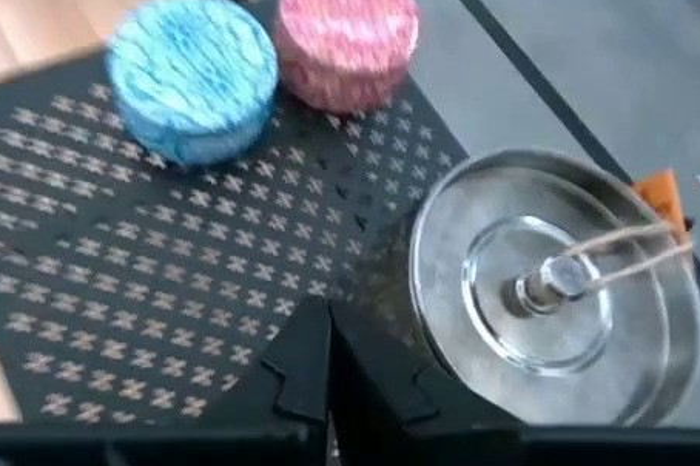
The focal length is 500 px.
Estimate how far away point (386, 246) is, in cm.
21.5
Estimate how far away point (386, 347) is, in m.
0.080
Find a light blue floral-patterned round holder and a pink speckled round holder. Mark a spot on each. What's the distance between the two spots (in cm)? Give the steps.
Light blue floral-patterned round holder: at (190, 53), depth: about 18.5 cm
Pink speckled round holder: at (344, 37), depth: about 20.1 cm
Difference in the image plane: about 6.0 cm
Depth difference = 20.1 - 18.5 = 1.6 cm
Distance = sqrt(difference in the image plane^2 + depth difference^2) = sqrt(6.0^2 + 1.6^2) = 6.2 cm
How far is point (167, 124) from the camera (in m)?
0.175
